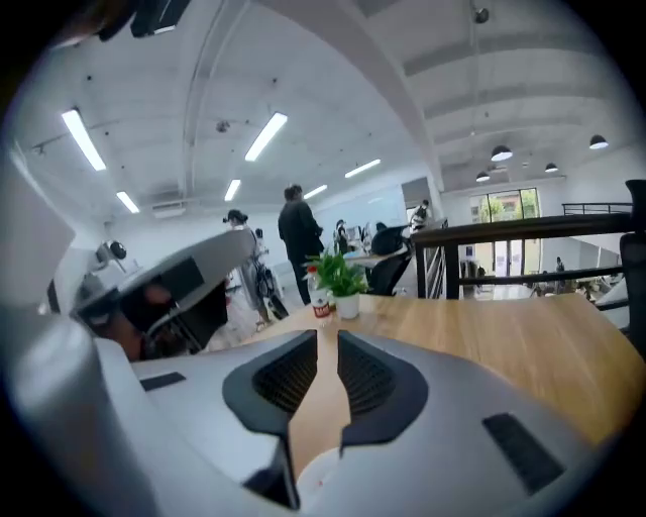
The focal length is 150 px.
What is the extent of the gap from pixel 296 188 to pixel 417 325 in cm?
185.4

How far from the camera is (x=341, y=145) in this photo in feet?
13.514

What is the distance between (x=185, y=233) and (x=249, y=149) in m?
4.033

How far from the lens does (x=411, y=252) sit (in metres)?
0.874

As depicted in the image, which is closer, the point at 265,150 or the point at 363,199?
the point at 265,150

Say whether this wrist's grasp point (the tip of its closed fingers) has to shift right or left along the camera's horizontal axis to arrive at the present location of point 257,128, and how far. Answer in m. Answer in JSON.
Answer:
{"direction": "left", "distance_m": 1.490}

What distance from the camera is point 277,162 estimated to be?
4.305m

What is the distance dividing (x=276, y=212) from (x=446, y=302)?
262.71 inches

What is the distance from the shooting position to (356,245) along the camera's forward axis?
5.606 meters

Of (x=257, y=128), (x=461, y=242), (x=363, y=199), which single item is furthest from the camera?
(x=363, y=199)

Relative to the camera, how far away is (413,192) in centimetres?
464.6

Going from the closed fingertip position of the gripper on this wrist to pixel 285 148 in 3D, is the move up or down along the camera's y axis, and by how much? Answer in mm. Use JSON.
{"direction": "up", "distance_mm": 3124}

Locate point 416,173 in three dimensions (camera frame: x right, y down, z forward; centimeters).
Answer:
(309.8, -287.9, 437.9)

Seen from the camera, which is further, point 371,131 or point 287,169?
point 287,169

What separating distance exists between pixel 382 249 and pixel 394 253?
0.085m

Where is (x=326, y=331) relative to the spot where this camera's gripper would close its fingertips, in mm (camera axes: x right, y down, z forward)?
(11, 227, 436)

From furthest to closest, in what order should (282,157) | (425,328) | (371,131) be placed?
(282,157) > (371,131) > (425,328)

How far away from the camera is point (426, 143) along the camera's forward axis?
1.871 metres

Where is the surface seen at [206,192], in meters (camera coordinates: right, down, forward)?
(-4.100, -2.248, 4.253)

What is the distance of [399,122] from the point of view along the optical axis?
121.85 inches

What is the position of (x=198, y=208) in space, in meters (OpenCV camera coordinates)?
(-4.180, -1.614, 4.053)

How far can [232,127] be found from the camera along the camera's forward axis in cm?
232.6

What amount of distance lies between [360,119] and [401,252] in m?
4.029

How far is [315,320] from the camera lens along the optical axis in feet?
2.098

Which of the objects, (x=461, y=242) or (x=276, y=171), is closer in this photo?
(x=461, y=242)

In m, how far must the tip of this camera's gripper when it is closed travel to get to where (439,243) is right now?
0.741

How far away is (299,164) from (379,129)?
2.781 metres
